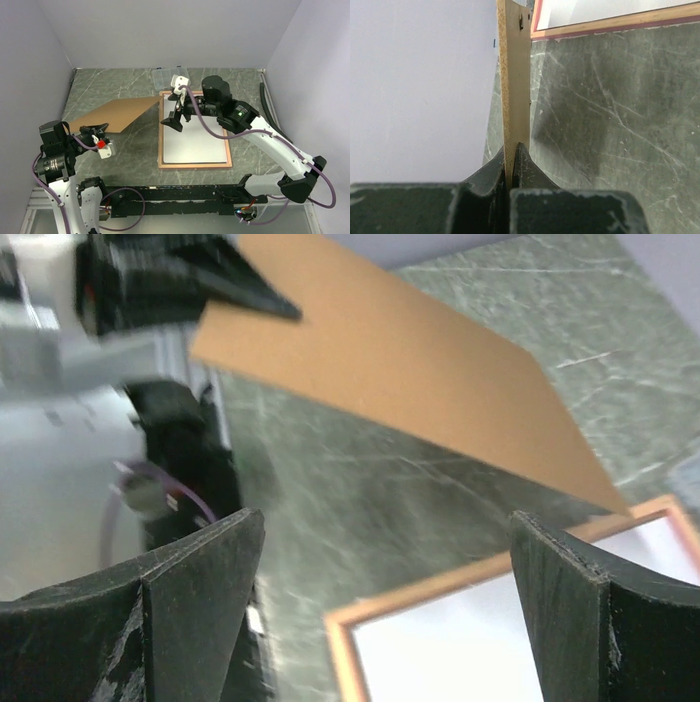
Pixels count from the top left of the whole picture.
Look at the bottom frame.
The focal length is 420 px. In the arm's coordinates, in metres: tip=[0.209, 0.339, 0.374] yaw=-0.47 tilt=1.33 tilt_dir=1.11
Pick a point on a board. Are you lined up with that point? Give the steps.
Board: pixel (400, 359)
Spot straight below the gripper: (417, 626)
Offset right in the picture ≈ -0.005 m
Offset up in the picture ≈ 0.184 m
Picture right, in the arm's axes = (cos(yaw), sin(yaw)) = (cos(-0.47), sin(-0.47)) = (0.892, -0.453)
Picture up, in the arm's axes = (-sin(yaw), cos(yaw)) = (0.453, 0.892)
Move = offset right · picture right + offset up · picture up = -0.005 · (0.892, -0.453) + 0.184 · (0.453, 0.892) = (0.079, 0.166) m
New position = tip + move = (0.209, 0.339) + (0.079, 0.166) = (0.288, 0.505) m
Distance to move = √(0.079² + 0.166²) = 0.184 m
Lined up (within 0.02 m)? 0.184 ≥ 0.02, so no
